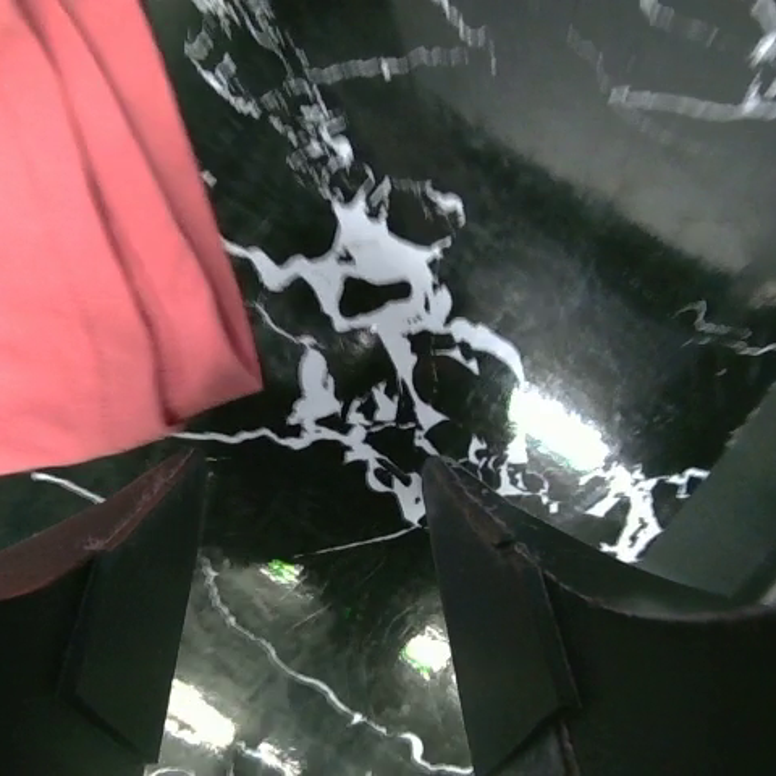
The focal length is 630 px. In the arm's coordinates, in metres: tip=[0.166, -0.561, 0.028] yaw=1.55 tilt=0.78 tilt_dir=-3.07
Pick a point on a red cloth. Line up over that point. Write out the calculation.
Red cloth: at (23, 299)
Where the gripper would land: (317, 468)
Error right in the picture: about -0.075 m
Error up in the picture: about 0.041 m
Picture right, in the arm's axes = (cos(yaw), sin(yaw)) = (cos(1.55), sin(1.55)) = (0.021, 1.000)
Picture up, in the arm's axes = (-sin(yaw), cos(yaw)) = (-1.000, 0.021)
Move = error right * picture right + error up * picture up = -0.075 * (0.021, 1.000) + 0.041 * (-1.000, 0.021) = (-0.043, -0.074) m
New position = tip + move = (0.166, -0.561) + (-0.043, -0.074) = (0.123, -0.635) m
Length of the move = sqrt((-0.043)^2 + (-0.074)^2) = 0.086 m
Lined up before moving (within 0.02 m)? 0.086 >= 0.02, so no
